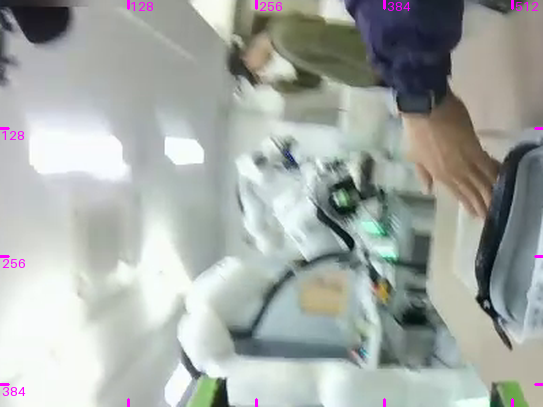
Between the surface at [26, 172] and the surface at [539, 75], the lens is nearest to the surface at [539, 75].
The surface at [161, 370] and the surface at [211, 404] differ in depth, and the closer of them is the surface at [211, 404].
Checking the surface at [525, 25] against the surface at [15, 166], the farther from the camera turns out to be the surface at [15, 166].
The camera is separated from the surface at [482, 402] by 91.6 cm.
